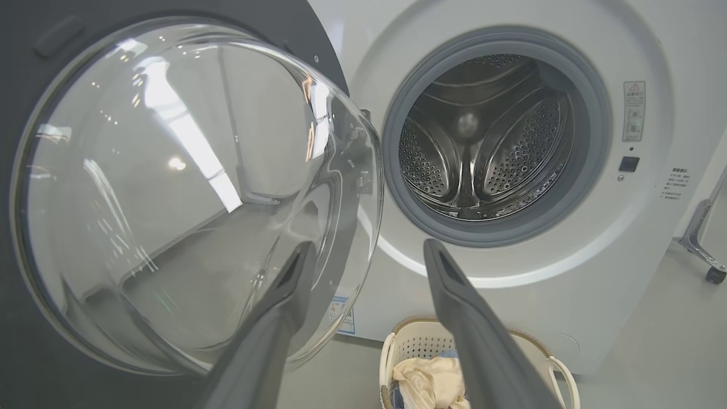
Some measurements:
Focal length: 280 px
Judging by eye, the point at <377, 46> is 38.0cm from the camera.
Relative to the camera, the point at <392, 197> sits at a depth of 49.9cm.
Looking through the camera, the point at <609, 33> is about 32.0cm away.
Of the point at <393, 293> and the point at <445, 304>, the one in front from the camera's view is the point at <445, 304>.
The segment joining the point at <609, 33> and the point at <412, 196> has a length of 33.6cm.
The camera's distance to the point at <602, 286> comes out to 45.7cm.
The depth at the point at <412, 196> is 49.6cm.
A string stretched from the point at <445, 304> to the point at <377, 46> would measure 39.8cm.
